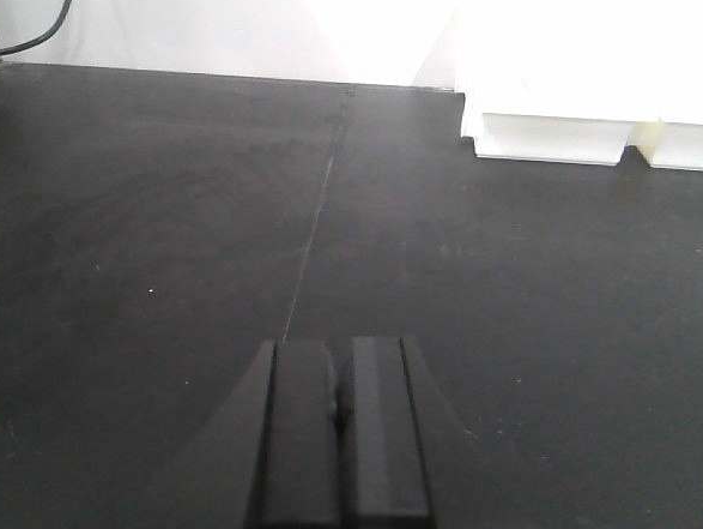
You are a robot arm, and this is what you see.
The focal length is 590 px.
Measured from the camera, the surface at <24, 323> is 14 inches away.
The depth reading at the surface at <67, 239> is 17 inches.
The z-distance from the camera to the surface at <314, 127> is 24 inches.
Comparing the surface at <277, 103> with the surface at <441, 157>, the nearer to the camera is the surface at <441, 157>.
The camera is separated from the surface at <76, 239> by 17 inches.
